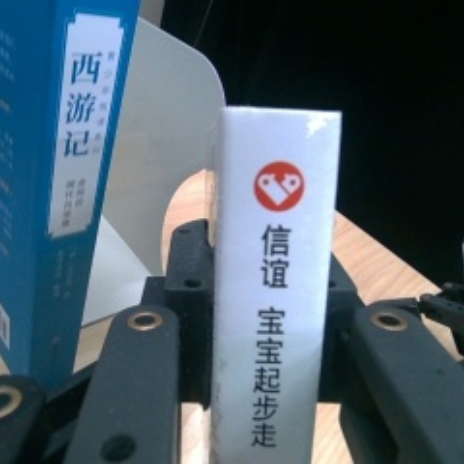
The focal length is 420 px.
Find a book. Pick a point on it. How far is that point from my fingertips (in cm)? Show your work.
Where the fingertips would meet: pixel (233, 259), depth ≈ 11.4 cm
Book: pixel (275, 169), depth ≈ 6.6 cm
Forward = object depth − fingertip depth = 6.6 − 11.4 = -4.8 cm
Right of the fingertips ≈ 0.3 cm
Down from the fingertips ≈ -1.7 cm
Straight-line distance = √(forward² + right² + down²) = √((-4.8)² + 0.3² + (-1.7)²) = 5.1 cm
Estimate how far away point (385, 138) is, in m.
1.06
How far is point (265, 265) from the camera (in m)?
0.07
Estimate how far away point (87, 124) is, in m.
0.14
